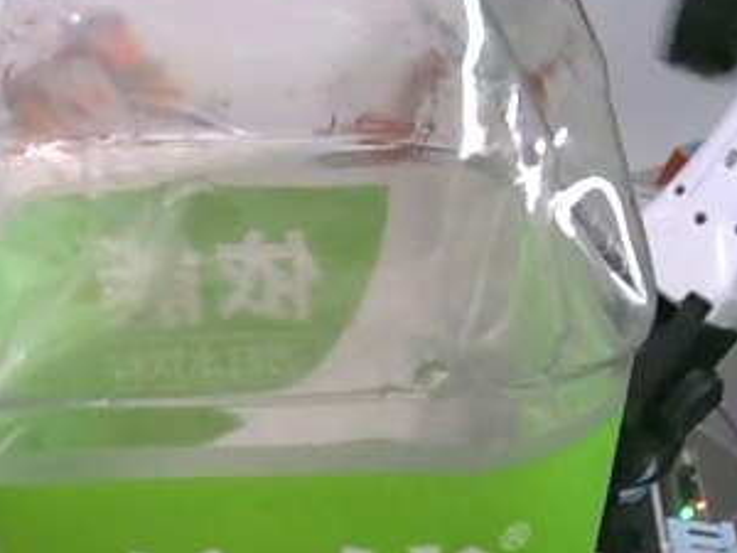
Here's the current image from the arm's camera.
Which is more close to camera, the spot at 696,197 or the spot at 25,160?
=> The spot at 25,160.
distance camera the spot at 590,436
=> 6.7 cm.
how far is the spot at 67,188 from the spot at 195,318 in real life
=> 1.3 cm.
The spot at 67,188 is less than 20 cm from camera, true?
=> Yes.
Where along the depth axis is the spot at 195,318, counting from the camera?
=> 5.9 cm.
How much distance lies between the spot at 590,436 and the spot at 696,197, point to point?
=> 43.5 cm.
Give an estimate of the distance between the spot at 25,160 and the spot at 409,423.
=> 3.1 cm.
